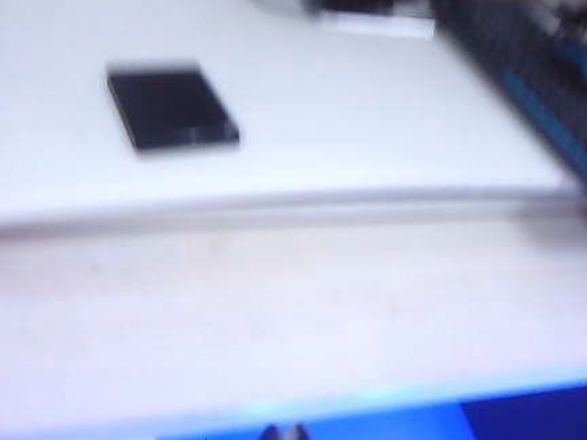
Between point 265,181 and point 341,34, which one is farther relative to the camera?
point 341,34

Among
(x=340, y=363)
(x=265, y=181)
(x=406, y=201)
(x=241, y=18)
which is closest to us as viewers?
(x=340, y=363)

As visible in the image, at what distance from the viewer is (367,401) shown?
16.16 inches

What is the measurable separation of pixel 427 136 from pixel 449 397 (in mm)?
236

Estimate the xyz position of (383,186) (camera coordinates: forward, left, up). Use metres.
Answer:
(0.491, -0.073, 0.027)

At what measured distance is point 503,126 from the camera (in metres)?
0.587

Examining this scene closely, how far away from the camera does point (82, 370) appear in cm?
39.4

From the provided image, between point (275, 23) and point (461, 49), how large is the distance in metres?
0.224

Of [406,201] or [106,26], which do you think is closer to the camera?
[406,201]

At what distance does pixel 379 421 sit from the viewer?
4.060 ft

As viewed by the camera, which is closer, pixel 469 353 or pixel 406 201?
pixel 469 353

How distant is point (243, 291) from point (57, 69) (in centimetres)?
26.1

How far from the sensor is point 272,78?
594 millimetres

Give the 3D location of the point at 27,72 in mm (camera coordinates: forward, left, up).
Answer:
(536, 221, 124)

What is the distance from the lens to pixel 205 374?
403mm

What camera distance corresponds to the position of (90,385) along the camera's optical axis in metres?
0.388

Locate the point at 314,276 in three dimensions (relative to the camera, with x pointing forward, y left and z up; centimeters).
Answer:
(48.0, -1.6, -4.4)

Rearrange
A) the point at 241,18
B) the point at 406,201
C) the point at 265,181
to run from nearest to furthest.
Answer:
1. the point at 265,181
2. the point at 406,201
3. the point at 241,18

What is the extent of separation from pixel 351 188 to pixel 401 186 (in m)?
0.044

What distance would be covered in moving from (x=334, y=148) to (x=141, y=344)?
0.717 ft

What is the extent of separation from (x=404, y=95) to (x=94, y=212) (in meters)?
0.323

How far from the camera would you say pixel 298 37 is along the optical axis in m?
0.676

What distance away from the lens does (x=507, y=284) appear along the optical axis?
1.648ft
